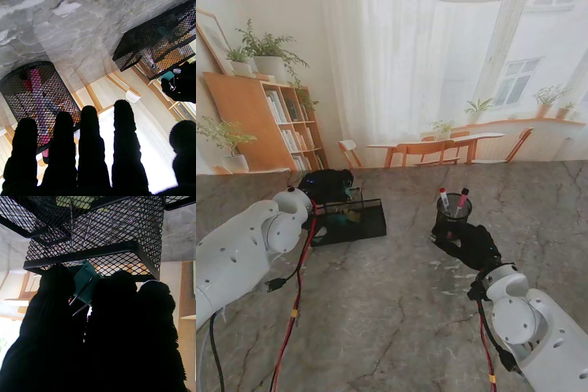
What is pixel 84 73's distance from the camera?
35.4 cm

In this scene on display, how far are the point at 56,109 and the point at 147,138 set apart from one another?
0.363 meters

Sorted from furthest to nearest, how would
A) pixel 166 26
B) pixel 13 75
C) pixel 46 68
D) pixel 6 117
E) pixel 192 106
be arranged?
pixel 192 106, pixel 6 117, pixel 166 26, pixel 46 68, pixel 13 75

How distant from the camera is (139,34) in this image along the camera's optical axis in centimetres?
27.3

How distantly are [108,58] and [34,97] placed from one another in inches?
8.57

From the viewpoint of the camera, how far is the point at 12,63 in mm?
159

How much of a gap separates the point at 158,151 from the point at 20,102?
0.422 meters

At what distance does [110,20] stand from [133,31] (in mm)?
87

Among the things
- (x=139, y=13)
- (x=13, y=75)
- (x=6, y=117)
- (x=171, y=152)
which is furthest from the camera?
(x=171, y=152)

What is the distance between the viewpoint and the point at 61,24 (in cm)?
14.6

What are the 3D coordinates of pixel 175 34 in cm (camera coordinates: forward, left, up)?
(30.0, -15.5, 12.8)

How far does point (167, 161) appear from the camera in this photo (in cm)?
44.6

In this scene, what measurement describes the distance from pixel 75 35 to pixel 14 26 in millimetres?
76

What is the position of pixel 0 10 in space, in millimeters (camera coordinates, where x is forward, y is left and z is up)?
(96, 64, 58)

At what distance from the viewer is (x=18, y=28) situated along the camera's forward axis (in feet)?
0.391

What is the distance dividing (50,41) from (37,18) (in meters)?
0.041

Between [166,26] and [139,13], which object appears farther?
[166,26]

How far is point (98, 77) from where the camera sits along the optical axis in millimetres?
483

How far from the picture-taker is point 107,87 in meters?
0.523

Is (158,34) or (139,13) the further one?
(158,34)

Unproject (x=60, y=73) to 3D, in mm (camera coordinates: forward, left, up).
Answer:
(265, 68, 44)

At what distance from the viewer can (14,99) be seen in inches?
7.18

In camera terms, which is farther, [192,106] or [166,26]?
[192,106]
